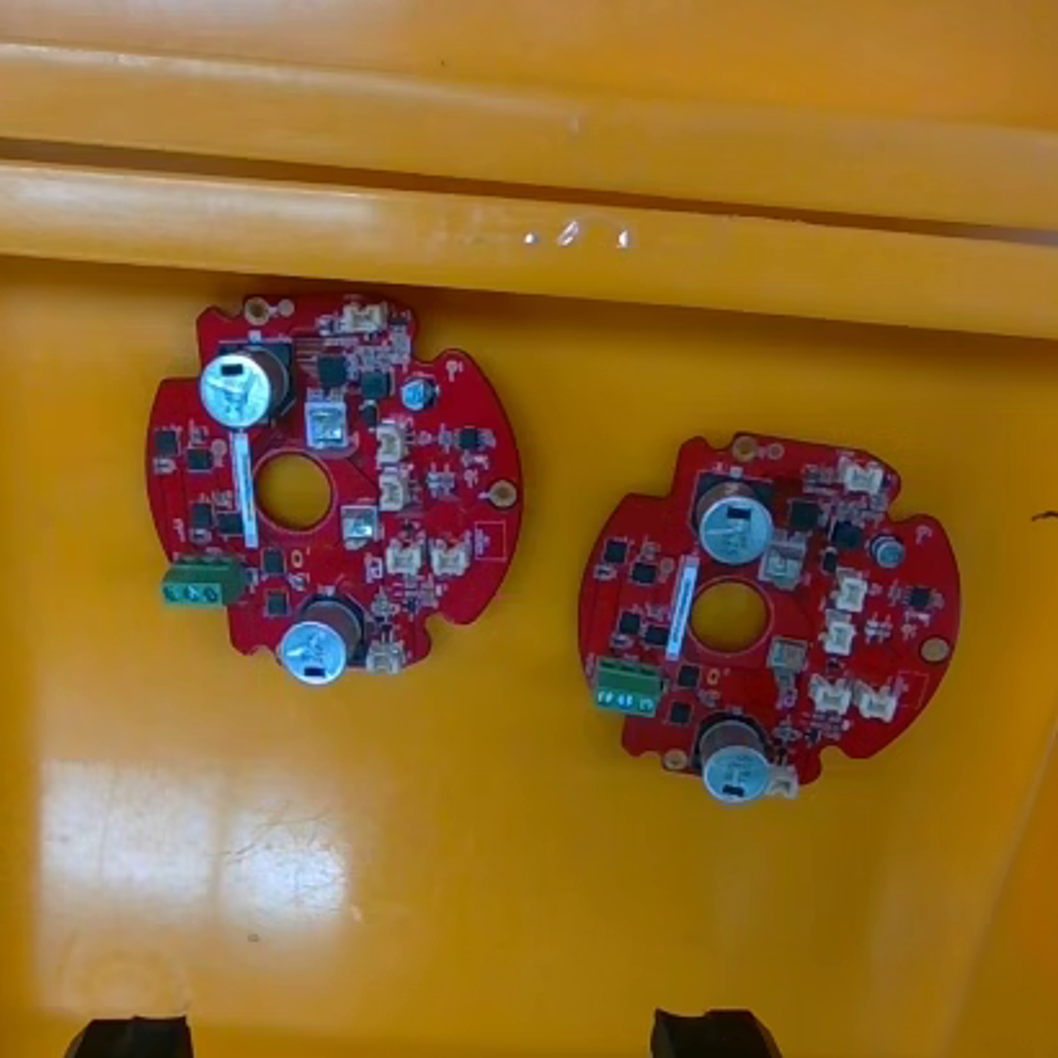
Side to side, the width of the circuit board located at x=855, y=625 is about 9 centimetres.
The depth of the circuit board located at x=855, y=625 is 25 centimetres.
